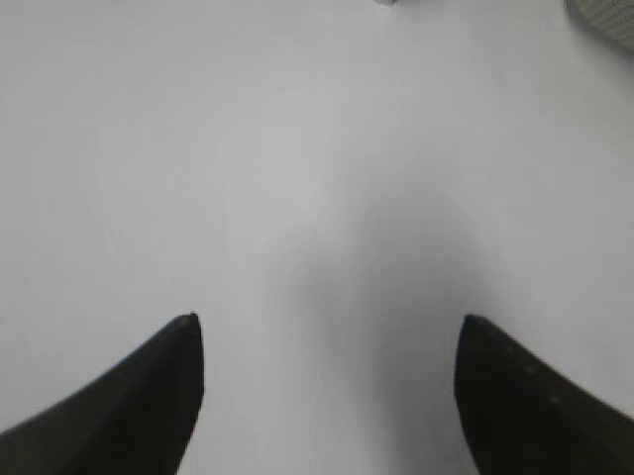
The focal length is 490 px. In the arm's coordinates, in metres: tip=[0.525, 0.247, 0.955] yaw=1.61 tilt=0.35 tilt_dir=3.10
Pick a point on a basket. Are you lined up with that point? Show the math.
Basket: at (606, 15)
Going straight down, the gripper lands at: (313, 265)
Offset right in the picture ~ 0.157 m
Offset up in the picture ~ 0.141 m
Picture right, in the arm's axes = (cos(yaw), sin(yaw)) = (cos(1.61), sin(1.61)) = (-0.039, 0.999)
Picture up, in the arm's axes = (-sin(yaw), cos(yaw)) = (-0.999, -0.039)
Move = offset right * picture right + offset up * picture up = 0.157 * (-0.039, 0.999) + 0.141 * (-0.999, -0.039) = (-0.147, 0.151) m
Goal = tip + move = (0.525, 0.247) + (-0.147, 0.151) = (0.378, 0.398) m
Length of the move = sqrt((-0.147)**2 + 0.151**2) = 0.211 m
Lined up (within 0.02 m)? 0.211 >= 0.02, so no
